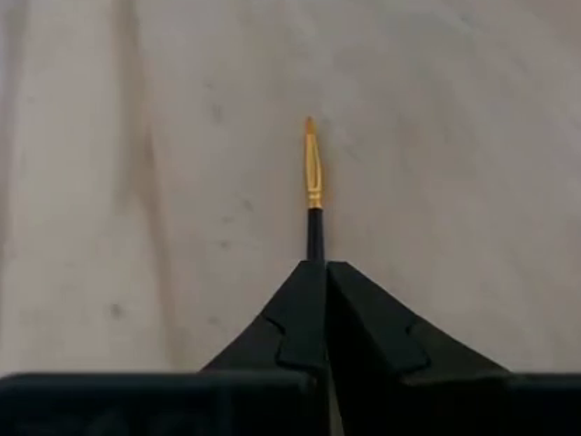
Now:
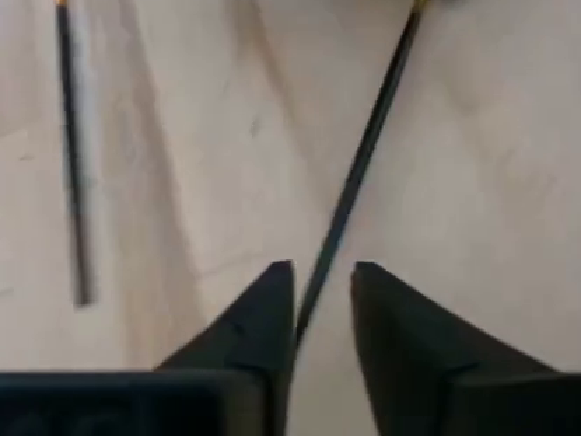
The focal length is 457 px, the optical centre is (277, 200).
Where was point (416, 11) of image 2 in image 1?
moved
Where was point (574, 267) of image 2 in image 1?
hidden
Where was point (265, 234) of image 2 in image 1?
hidden
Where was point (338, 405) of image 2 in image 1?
out of view
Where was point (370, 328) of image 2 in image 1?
on the gripper
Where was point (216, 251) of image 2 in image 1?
hidden
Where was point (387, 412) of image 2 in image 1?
on the gripper
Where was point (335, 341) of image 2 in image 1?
out of view
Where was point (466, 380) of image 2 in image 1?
on the gripper
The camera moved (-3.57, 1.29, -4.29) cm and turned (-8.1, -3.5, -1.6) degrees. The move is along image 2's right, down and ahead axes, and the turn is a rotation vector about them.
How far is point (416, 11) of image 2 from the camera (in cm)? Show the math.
In image 1: it moved, so can't triangulate
Depth ≈ 18.0 cm
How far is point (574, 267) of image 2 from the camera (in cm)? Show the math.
In image 1: hidden, so can't triangulate
Depth ≈ 13.6 cm
